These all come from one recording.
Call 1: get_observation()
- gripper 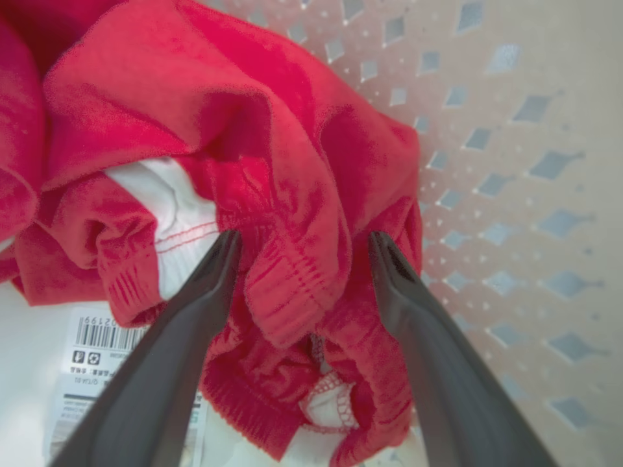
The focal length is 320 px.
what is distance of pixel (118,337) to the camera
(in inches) 6.1
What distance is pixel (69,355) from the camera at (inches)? 5.8
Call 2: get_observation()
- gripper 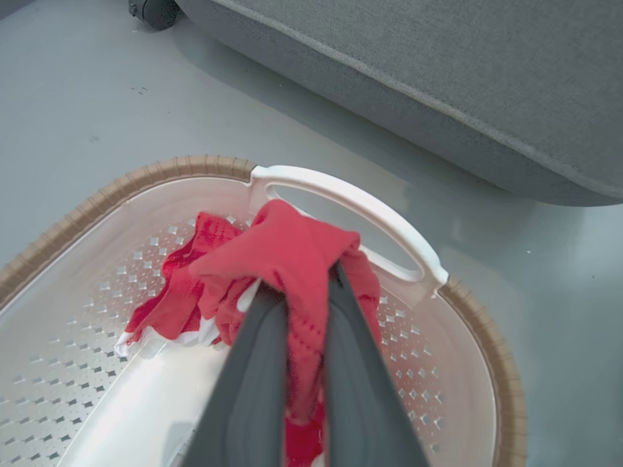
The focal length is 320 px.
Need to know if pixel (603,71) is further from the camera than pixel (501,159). Nope.
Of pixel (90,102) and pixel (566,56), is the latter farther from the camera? Nope.
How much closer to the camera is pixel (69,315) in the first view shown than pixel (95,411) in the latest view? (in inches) 2.3
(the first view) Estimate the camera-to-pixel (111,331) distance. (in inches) 6.1
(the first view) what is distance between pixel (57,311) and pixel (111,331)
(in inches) 1.1
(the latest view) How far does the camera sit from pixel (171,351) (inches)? 9.5
